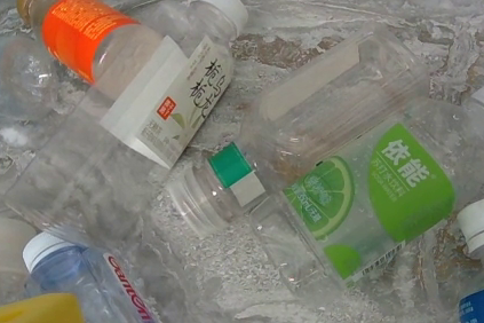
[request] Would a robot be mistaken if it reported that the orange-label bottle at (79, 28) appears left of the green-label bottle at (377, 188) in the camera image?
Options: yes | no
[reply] no
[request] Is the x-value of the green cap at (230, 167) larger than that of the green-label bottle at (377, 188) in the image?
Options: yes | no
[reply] no
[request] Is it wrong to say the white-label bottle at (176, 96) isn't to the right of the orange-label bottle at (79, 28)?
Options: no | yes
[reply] yes
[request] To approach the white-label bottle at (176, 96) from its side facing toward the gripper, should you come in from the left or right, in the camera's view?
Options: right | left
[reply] right
